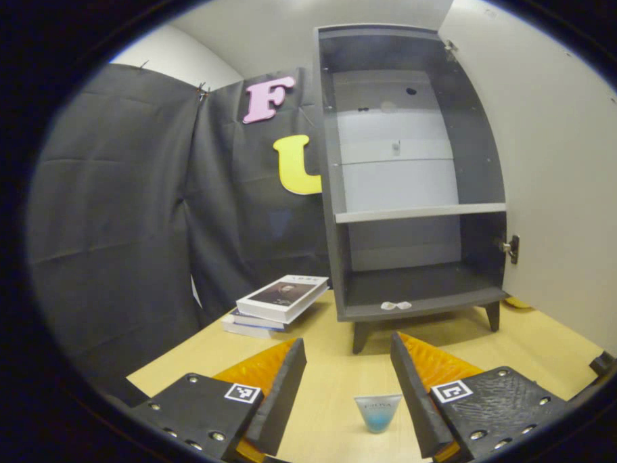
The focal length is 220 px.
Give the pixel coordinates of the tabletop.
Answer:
(543, 339)

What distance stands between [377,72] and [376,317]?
2.382 feet

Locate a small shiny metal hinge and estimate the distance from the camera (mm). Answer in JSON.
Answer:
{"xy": [509, 246], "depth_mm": 234}

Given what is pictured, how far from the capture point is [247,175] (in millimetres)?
994

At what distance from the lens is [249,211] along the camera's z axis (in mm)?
995

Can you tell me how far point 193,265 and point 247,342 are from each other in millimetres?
841

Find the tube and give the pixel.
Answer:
[377,413]

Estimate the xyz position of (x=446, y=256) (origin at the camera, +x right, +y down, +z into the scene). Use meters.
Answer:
(0.356, 0.076, 0.476)

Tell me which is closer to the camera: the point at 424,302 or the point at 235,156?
the point at 424,302

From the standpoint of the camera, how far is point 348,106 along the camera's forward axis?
488 mm

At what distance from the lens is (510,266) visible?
235 mm

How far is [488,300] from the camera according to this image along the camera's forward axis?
252mm

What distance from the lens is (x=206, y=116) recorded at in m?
1.080

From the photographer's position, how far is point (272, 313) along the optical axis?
0.411m

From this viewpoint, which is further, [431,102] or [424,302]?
[431,102]

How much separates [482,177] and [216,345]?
0.729m

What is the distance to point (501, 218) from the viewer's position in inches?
10.35

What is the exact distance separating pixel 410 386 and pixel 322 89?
1.564 ft

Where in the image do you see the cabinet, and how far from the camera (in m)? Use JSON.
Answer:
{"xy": [412, 183], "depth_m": 0.472}

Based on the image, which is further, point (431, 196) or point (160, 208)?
point (160, 208)

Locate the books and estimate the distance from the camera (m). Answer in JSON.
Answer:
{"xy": [276, 301], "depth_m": 0.445}

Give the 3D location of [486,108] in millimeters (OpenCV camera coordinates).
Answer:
(302, -258, 223)
